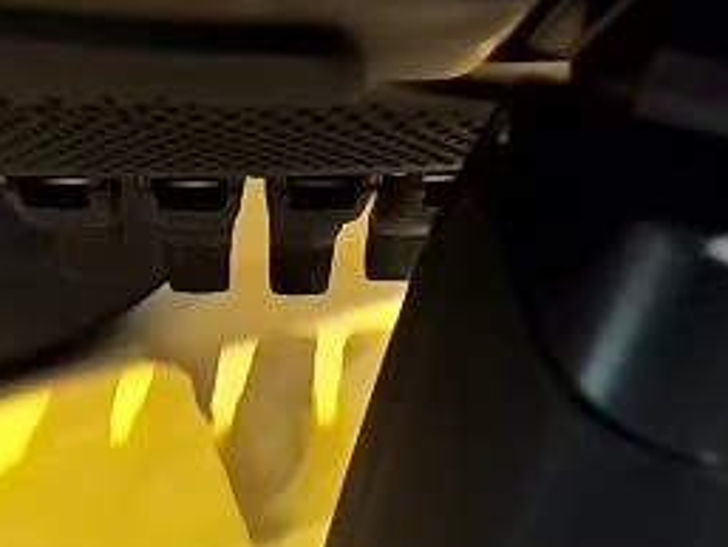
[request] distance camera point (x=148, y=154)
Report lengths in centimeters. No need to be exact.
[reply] 8 cm.
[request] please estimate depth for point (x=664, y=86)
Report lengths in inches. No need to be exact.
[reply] 2 in.
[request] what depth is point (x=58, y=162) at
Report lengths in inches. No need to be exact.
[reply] 3 in.
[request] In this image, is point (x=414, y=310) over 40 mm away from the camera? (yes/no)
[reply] Yes.
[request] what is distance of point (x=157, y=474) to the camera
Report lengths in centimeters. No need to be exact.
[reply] 14 cm.
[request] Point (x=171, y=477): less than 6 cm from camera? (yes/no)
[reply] No.
